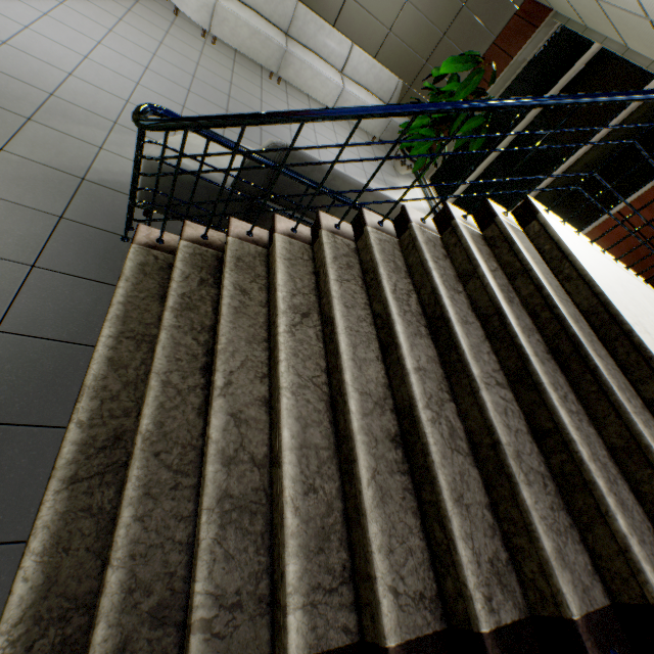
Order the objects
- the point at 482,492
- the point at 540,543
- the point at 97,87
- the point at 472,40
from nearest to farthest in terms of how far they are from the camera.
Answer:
1. the point at 540,543
2. the point at 482,492
3. the point at 97,87
4. the point at 472,40

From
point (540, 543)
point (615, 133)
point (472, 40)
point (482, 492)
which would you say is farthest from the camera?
point (472, 40)

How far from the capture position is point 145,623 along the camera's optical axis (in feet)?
4.02

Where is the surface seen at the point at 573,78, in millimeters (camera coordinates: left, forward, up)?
(-3959, 5246, 3992)

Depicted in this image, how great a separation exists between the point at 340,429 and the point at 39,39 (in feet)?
15.9

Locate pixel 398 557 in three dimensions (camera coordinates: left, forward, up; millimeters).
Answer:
(-287, 1322, -932)

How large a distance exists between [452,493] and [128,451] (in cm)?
156

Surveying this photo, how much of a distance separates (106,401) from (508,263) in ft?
8.80

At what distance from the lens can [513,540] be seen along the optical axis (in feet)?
4.62

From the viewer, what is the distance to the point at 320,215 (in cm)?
252

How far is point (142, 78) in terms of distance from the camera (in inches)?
154

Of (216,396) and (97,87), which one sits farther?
(97,87)

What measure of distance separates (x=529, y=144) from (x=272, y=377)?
21.0 feet

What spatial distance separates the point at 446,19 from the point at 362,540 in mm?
8726

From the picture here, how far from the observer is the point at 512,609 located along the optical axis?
126cm

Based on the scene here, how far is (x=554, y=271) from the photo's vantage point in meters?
2.35

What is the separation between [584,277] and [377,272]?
53.6 inches

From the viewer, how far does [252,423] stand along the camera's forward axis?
1688 millimetres

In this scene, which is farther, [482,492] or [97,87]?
[97,87]

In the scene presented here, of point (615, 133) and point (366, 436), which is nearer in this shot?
point (366, 436)

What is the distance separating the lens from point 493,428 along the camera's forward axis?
1562 millimetres

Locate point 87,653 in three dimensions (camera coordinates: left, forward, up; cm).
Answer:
(82, 112, -112)

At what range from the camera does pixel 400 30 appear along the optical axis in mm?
6383
